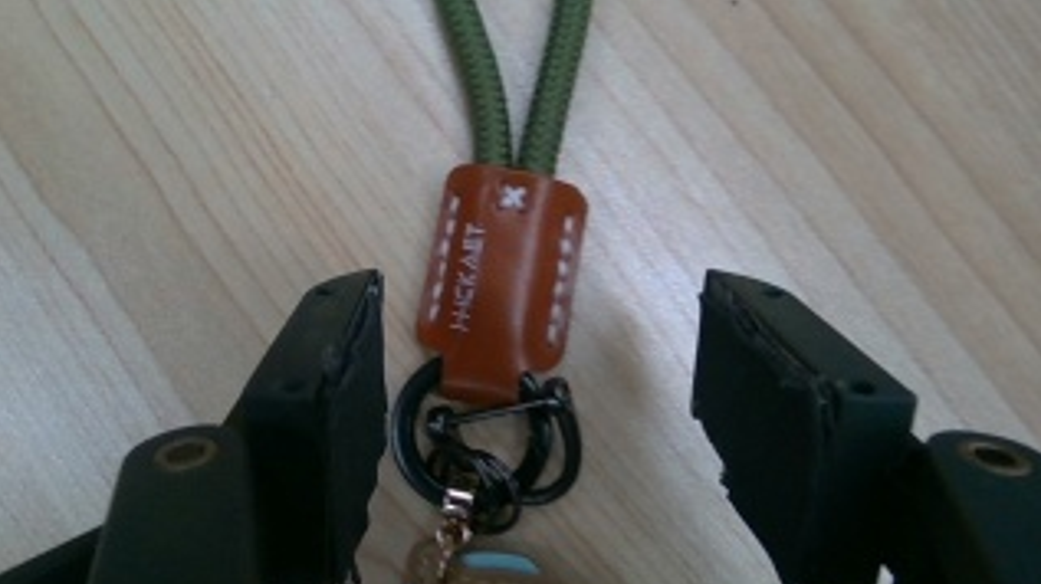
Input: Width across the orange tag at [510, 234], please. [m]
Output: approximately 0.024 m
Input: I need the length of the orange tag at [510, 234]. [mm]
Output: approximately 39 mm
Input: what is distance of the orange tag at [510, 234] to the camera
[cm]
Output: approximately 11.9 cm
